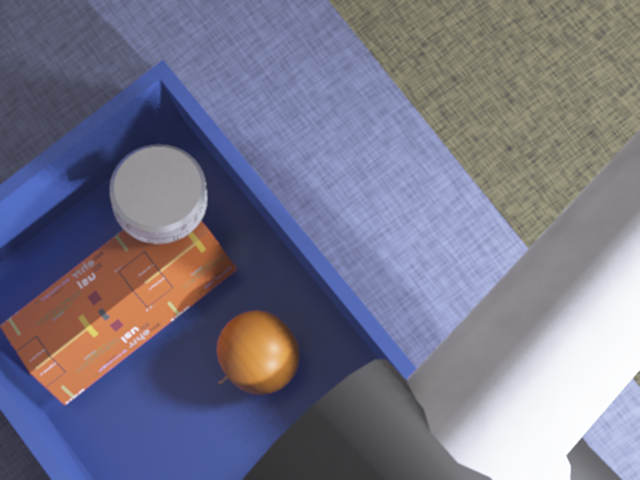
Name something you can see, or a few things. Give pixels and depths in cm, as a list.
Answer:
- can (158, 194): 138.6 cm

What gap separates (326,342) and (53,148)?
1.005 feet

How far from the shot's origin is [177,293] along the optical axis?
1.434m

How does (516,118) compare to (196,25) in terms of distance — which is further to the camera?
(516,118)

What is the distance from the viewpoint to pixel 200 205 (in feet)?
4.552

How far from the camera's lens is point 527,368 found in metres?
0.746

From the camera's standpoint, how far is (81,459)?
145.5 cm

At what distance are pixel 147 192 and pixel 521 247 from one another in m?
0.352

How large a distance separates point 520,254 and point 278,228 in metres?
0.231

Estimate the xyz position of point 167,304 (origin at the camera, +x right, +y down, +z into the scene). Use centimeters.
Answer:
(-13.9, 5.9, 143.6)

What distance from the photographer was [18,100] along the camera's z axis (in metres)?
1.553

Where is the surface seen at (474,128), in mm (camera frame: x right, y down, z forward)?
(222, -160, 2257)

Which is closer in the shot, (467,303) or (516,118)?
(467,303)

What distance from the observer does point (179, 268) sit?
4.639 ft

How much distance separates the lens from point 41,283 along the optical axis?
1501mm

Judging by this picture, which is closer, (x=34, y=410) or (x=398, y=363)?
(x=398, y=363)

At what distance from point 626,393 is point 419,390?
71.3 cm

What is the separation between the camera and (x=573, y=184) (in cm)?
222.2
